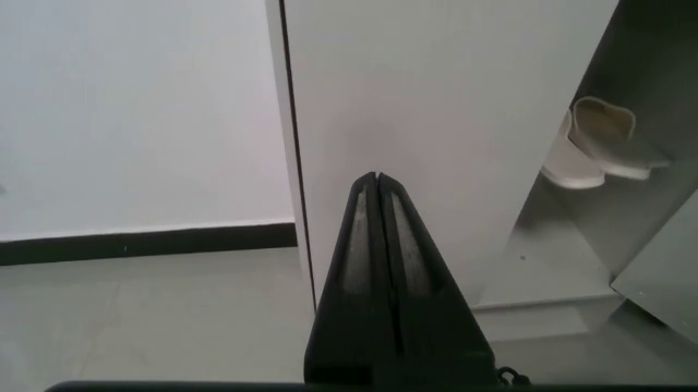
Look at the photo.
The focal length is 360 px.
depth reading for the white slippers at pixel <600, 147> (mm) = 458
the surface at <429, 182> camera distance (mm) = 351
sensor-to-surface at <616, 211> distance (mm) = 562
